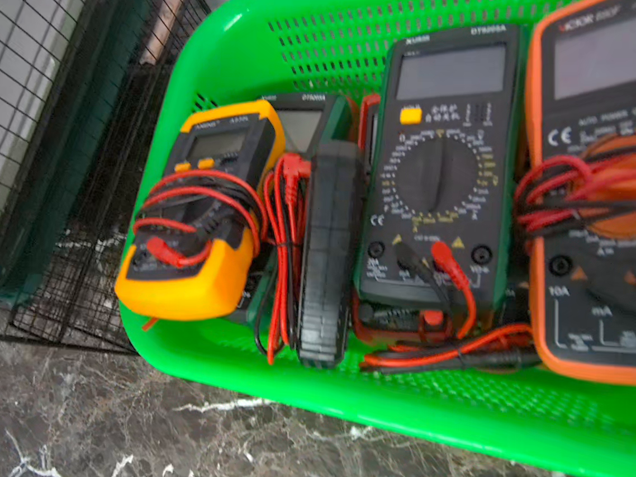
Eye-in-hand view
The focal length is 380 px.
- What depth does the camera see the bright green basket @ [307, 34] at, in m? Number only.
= 0.288
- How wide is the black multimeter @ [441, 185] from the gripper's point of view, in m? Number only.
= 0.077
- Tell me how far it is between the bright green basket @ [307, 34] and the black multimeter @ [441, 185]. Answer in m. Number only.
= 0.173
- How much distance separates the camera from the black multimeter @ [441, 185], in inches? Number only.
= 8.2
